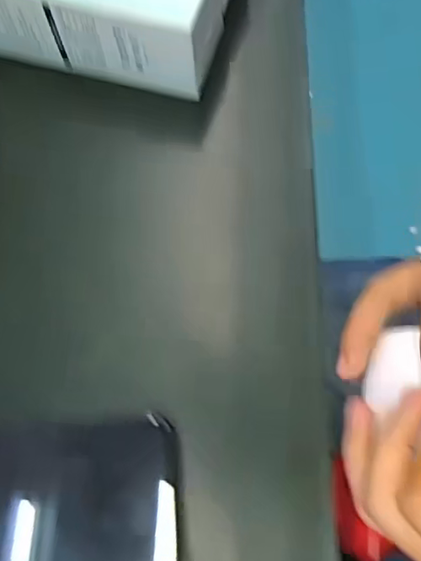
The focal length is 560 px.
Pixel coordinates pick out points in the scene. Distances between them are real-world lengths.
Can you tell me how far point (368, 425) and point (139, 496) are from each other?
103 millimetres

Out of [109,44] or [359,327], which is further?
[109,44]

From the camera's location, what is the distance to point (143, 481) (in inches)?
10.19

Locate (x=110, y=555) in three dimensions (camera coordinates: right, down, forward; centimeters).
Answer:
(-3.9, 11.0, 24.8)

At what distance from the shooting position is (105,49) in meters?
0.317

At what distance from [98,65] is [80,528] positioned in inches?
9.60

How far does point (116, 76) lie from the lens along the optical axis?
33.9cm

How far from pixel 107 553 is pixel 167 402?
0.207 metres

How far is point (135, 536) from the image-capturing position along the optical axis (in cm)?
25.1

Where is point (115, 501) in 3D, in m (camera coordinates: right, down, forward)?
(-0.039, 0.092, 0.255)

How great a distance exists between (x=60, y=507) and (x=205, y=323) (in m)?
0.247

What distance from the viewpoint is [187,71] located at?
1.035 feet

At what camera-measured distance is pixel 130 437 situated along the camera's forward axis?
0.265 m

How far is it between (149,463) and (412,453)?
0.114 metres

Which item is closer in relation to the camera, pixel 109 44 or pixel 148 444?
pixel 148 444

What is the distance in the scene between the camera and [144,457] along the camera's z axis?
0.262m

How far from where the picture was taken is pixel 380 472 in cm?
21.4

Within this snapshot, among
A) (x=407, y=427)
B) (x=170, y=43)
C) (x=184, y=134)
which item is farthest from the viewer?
(x=184, y=134)

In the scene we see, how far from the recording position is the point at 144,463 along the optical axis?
261 mm

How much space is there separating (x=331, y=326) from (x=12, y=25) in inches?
11.95

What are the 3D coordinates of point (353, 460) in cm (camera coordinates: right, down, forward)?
(5.7, 7.0, 22.7)

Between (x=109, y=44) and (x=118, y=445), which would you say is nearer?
(x=118, y=445)

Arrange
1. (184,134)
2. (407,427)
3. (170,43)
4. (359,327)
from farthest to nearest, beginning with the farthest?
(184,134) > (170,43) > (359,327) > (407,427)
